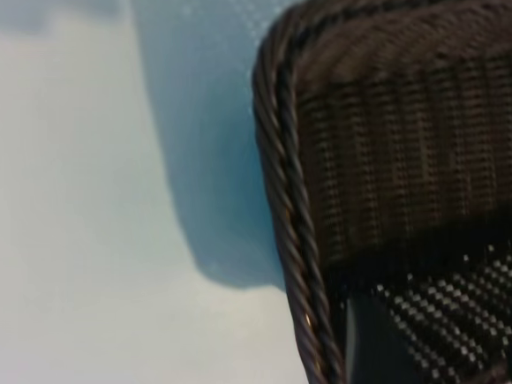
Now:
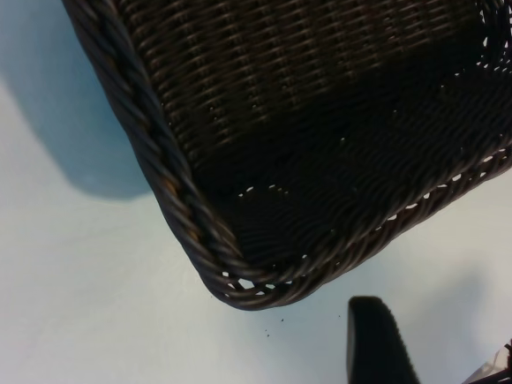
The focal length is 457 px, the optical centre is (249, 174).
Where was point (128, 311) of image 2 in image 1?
out of view
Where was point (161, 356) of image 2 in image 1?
out of view
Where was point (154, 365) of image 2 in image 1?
out of view
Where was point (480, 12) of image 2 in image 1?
out of view
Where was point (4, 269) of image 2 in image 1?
[135, 364]
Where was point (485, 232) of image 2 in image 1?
out of view
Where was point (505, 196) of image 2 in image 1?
out of view
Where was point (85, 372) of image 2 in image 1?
out of view
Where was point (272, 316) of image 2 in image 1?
out of view
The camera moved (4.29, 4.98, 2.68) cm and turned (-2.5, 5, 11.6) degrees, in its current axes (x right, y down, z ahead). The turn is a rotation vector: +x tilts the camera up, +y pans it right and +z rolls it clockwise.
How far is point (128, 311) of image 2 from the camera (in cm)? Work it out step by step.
Same point in image 1: out of view, so can't triangulate
Depth ≈ 20.5 cm
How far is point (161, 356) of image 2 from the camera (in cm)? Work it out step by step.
Same point in image 1: out of view, so can't triangulate
Depth ≈ 21.7 cm
